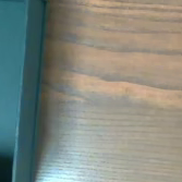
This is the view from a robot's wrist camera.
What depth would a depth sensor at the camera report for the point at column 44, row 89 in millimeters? 312 millimetres
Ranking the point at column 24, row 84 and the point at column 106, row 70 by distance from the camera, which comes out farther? the point at column 106, row 70
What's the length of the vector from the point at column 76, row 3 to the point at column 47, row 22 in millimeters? 30 millimetres
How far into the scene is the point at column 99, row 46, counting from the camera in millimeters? 308 millimetres
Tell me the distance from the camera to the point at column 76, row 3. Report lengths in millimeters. 303 millimetres
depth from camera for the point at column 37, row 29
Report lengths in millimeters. 270 millimetres
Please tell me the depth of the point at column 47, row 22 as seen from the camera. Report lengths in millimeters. 304 millimetres
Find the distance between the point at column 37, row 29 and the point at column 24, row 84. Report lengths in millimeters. 52 millimetres
